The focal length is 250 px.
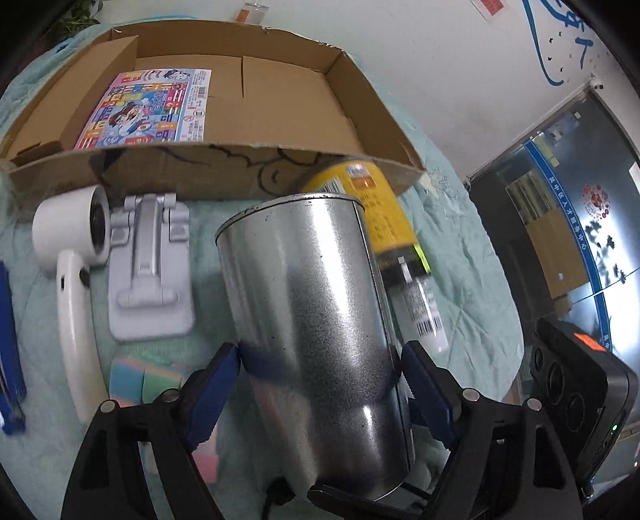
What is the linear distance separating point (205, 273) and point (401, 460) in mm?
172

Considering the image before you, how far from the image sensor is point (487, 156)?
66.75 inches

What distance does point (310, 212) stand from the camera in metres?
0.10

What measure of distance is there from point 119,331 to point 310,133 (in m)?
0.29

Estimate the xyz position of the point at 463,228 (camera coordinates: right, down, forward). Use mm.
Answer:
(274, -94, 407)

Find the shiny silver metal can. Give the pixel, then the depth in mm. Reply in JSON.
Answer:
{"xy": [316, 320], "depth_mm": 91}

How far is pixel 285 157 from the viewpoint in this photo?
0.16 metres

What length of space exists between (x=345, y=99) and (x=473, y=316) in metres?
0.39

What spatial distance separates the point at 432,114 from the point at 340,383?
1.64m

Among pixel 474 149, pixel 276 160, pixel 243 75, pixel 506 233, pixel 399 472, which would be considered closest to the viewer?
pixel 399 472

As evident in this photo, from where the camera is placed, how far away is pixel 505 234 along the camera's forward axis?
74.51 inches

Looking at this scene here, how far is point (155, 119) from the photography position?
14.6 centimetres

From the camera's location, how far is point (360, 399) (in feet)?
0.28

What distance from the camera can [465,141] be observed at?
4.752 feet

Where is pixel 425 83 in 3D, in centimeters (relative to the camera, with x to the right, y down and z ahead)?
(55.1, -101.9, 90.7)

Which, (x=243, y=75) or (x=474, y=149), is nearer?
(x=243, y=75)

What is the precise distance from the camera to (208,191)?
6.63 inches

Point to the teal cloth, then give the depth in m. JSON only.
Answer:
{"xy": [460, 248], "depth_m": 0.355}

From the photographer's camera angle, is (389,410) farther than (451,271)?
No
